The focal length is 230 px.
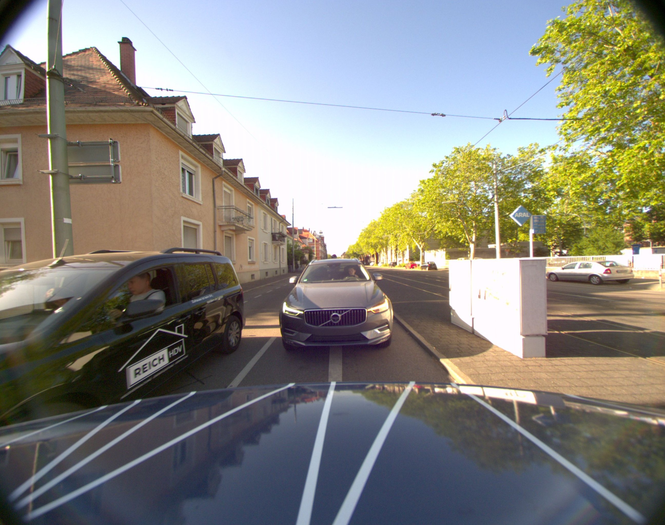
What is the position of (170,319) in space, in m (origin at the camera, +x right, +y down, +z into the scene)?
(-1.97, 0.65, 2.83)

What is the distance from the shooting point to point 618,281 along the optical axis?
13137mm

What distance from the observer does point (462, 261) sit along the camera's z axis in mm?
36213

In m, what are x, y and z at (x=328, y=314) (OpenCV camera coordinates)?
(-0.09, 0.73, 3.46)

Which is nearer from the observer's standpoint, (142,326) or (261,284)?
(142,326)

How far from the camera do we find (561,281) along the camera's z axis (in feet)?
54.7

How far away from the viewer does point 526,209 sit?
23.6 m

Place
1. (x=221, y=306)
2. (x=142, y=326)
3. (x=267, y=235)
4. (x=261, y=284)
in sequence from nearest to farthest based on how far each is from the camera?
(x=142, y=326)
(x=221, y=306)
(x=261, y=284)
(x=267, y=235)

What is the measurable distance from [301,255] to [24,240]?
30.6 m

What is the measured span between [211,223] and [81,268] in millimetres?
11813

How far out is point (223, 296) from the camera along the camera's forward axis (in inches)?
166

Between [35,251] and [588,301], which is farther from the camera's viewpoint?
[35,251]

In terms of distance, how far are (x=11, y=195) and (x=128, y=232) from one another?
4.86 metres

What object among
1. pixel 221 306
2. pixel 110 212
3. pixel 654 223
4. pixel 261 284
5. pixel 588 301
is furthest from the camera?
pixel 654 223

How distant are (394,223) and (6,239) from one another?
42374 mm

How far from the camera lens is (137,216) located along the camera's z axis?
9193 millimetres

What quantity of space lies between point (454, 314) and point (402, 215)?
38963 millimetres

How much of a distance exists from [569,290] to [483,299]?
39.4ft

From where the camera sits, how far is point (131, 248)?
364 inches

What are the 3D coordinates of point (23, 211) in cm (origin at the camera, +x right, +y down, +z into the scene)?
(-1225, -211, 921)

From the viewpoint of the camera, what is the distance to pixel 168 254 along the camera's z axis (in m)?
10.2

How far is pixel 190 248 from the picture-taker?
1200 centimetres
